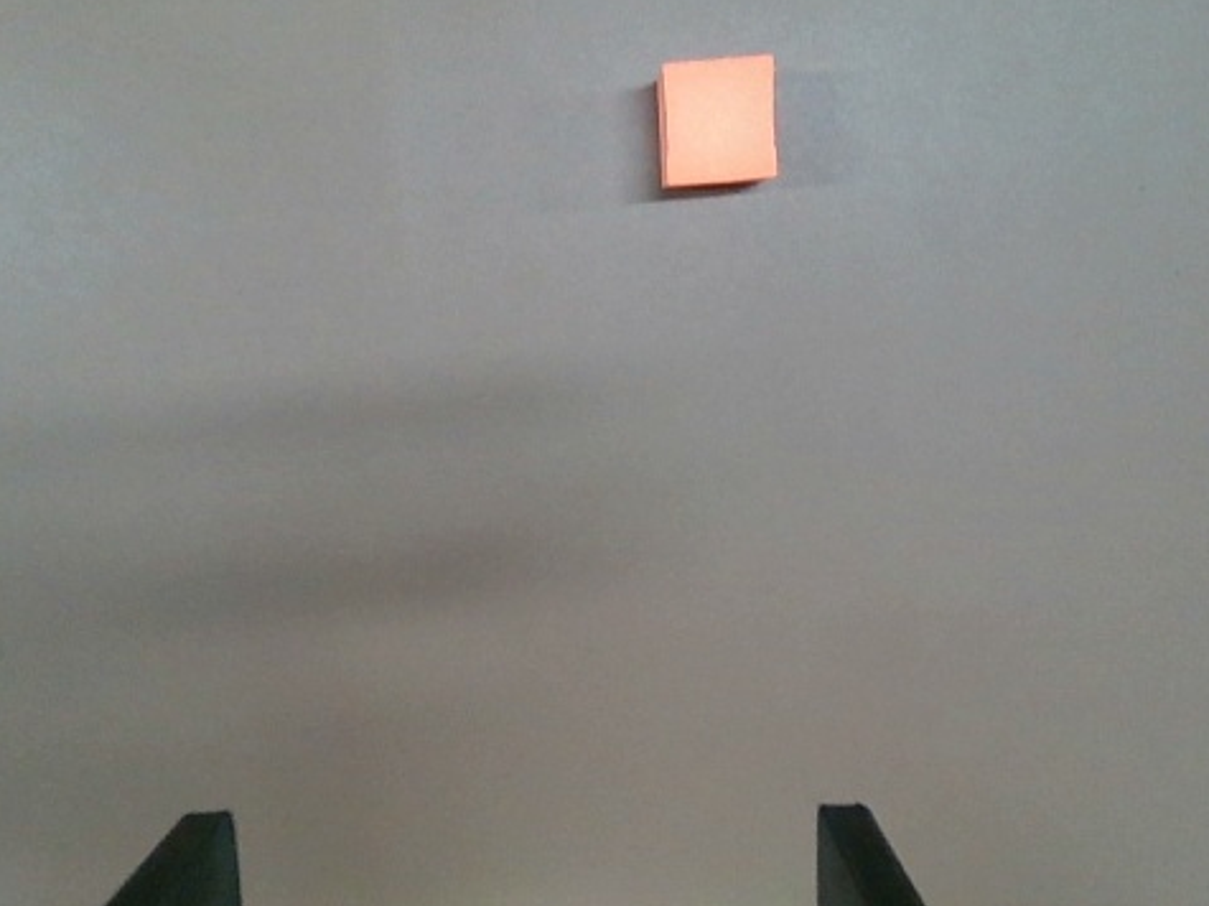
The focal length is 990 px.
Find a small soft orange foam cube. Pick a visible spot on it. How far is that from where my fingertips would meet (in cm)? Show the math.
Where the fingertips would meet: pixel (529, 820), depth ~ 16.4 cm
Small soft orange foam cube: pixel (716, 103), depth ~ 53.1 cm
Ahead = object depth - fingertip depth = 53.1 - 16.4 = 36.7 cm
Right of the fingertips ~ 7.7 cm
Down from the fingertips ~ -25.4 cm
Total distance = sqrt(ahead**2 + right**2 + down**2) = sqrt(36.7**2 + 7.7**2 + (-25.4)**2) = 45.3 cm
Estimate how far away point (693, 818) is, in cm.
67.5
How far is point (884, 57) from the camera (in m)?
0.56
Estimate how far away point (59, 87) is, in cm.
57.5
